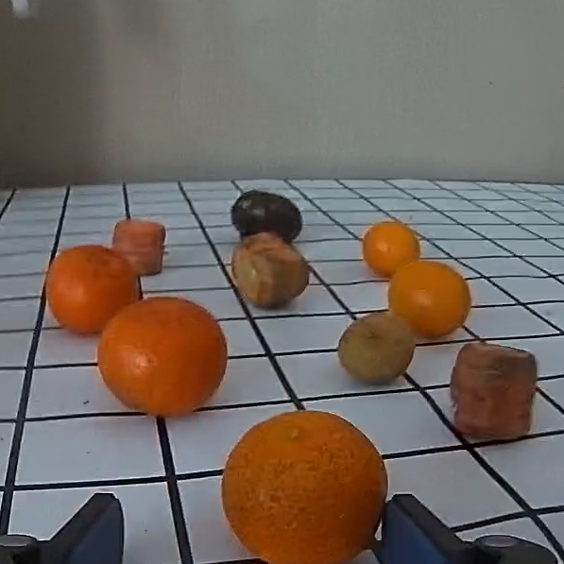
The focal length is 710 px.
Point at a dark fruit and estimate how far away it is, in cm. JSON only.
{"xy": [255, 213], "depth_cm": 41.1}
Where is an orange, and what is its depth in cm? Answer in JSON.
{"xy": [302, 481], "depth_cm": 14.7}
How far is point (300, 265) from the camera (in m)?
0.32
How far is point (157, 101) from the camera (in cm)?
61.5
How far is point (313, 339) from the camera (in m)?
0.30
